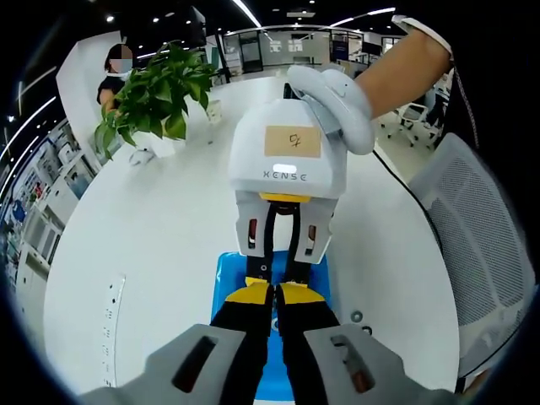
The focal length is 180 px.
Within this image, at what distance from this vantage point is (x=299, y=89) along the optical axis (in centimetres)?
8.1

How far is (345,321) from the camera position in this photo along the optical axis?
17.1cm

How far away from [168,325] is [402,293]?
0.335 m

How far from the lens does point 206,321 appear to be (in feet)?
0.613

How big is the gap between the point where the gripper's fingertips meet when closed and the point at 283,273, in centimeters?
10.7

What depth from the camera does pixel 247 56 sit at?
4.173 meters

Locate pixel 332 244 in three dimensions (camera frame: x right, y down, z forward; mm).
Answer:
(87, 60, 247)

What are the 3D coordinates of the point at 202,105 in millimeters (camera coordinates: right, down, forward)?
(-211, -291, 438)

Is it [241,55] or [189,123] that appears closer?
[189,123]

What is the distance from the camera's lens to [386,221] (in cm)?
25.8

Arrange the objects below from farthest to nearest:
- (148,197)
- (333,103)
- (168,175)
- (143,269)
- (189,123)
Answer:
(189,123)
(168,175)
(148,197)
(143,269)
(333,103)

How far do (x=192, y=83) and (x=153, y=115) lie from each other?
12.5cm

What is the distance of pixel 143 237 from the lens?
285 mm

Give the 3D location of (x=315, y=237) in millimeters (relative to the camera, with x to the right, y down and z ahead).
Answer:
(35, 29, 147)

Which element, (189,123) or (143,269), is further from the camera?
(189,123)

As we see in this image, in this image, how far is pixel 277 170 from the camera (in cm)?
7.8

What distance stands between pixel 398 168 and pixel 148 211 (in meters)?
1.880

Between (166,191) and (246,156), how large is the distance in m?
0.378

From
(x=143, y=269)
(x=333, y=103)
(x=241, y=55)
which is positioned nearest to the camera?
(x=333, y=103)

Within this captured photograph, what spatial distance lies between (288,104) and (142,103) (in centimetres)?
43.5

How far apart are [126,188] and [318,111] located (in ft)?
1.894

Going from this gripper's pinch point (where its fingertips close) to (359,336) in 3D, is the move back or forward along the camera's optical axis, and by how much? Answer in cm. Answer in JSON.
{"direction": "back", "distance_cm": 7.0}

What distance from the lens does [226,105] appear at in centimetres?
76.0

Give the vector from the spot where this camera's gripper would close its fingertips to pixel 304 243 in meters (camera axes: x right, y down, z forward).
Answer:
(0.023, -0.025, 0.033)

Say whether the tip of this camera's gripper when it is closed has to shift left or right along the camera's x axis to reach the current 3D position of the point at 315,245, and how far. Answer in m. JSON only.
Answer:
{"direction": "right", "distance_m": 0.033}

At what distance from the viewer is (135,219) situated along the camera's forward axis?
12.60 inches

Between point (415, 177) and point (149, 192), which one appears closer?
point (415, 177)
